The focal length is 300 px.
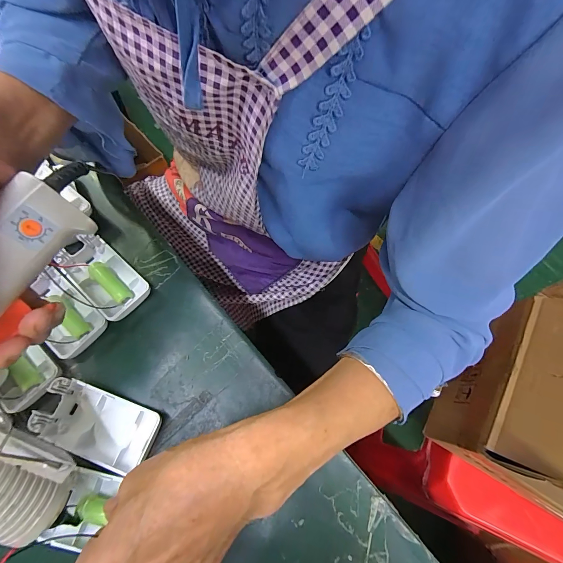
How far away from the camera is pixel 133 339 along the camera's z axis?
27.1 centimetres

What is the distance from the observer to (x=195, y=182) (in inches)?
16.59

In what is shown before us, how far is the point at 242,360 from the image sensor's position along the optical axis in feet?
0.863

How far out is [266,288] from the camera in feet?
1.614

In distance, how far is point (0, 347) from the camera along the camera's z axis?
0.543 feet

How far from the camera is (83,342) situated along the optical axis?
0.256m

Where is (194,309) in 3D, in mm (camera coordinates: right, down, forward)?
(-82, 26, 282)

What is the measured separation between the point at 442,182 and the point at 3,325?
0.263m

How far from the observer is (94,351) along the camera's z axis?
0.267 metres

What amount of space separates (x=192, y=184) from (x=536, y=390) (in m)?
0.491

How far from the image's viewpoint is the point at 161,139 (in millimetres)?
597

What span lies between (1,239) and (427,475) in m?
0.609

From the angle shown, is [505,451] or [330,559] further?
[505,451]

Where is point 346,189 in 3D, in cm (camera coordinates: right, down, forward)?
(5.2, -7.3, 24.0)

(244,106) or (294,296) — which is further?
(294,296)

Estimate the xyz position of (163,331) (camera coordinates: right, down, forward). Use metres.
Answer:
(-0.108, 0.046, 0.275)

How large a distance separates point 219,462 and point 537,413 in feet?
1.143

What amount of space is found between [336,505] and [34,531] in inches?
7.50

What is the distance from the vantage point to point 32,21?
0.226m

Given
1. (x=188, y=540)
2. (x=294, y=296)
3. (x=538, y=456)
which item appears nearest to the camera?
(x=188, y=540)

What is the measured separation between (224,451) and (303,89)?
0.667 feet

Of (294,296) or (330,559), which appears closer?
(330,559)

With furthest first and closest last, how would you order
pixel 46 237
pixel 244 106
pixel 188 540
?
pixel 244 106 → pixel 46 237 → pixel 188 540
